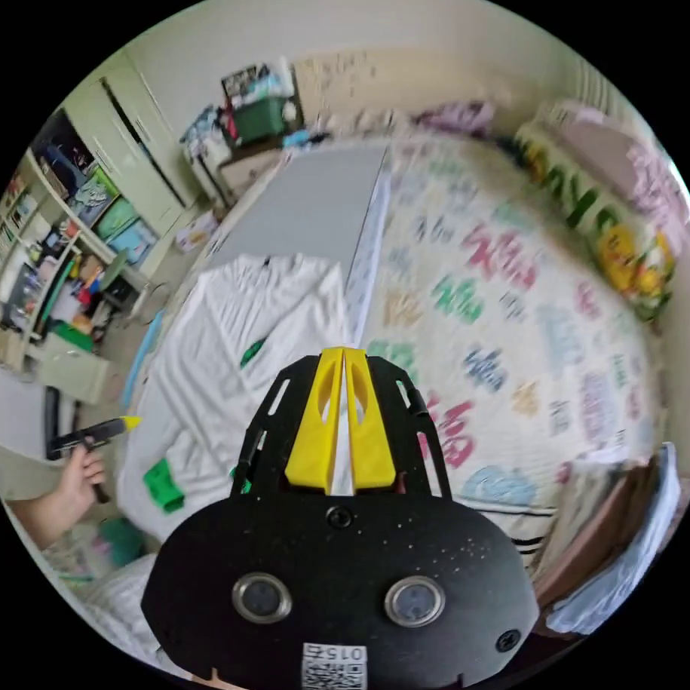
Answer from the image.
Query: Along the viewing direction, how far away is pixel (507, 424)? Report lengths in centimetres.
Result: 28.4 centimetres
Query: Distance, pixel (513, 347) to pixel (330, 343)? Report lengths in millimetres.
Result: 351 millimetres
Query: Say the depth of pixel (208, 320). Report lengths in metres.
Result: 0.429 metres
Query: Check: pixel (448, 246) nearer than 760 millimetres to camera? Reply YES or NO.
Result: YES
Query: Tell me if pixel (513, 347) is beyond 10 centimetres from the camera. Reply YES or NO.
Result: YES
